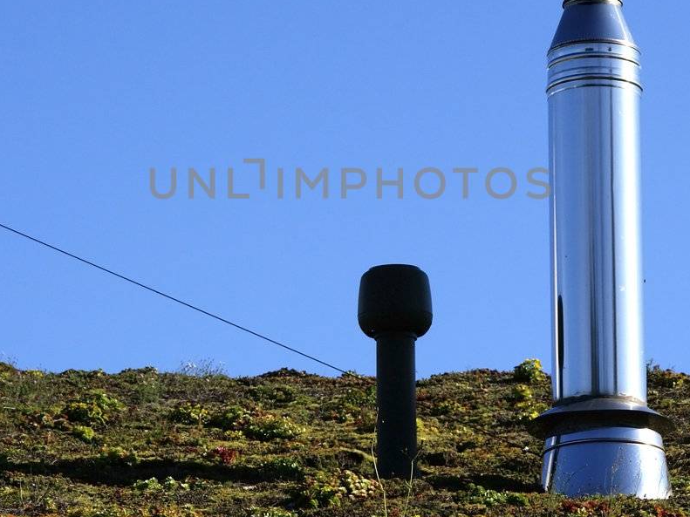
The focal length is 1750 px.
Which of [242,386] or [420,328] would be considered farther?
[242,386]

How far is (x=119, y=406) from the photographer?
19.4m

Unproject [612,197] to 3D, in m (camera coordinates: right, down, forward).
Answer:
(2.59, -0.59, 16.89)

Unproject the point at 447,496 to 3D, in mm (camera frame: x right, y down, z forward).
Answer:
(927, 2161, 16019)

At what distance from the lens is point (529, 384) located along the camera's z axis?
69.3ft

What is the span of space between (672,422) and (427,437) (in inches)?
109

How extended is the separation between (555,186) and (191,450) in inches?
175

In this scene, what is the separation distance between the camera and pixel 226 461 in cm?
1701

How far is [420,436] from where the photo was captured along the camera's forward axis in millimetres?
18430

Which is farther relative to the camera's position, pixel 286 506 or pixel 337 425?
pixel 337 425

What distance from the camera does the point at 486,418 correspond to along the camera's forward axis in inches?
769

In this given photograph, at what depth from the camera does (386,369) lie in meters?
17.1

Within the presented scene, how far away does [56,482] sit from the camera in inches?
632

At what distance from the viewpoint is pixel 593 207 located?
16.9 m

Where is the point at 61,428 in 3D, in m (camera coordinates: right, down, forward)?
(-2.96, 1.77, 18.37)

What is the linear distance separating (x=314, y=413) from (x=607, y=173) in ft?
15.7

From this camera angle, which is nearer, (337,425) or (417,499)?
(417,499)

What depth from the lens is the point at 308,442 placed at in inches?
715

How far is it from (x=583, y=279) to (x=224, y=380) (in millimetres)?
6229

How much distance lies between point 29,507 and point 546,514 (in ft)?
14.7

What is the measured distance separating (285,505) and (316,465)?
1.53 metres
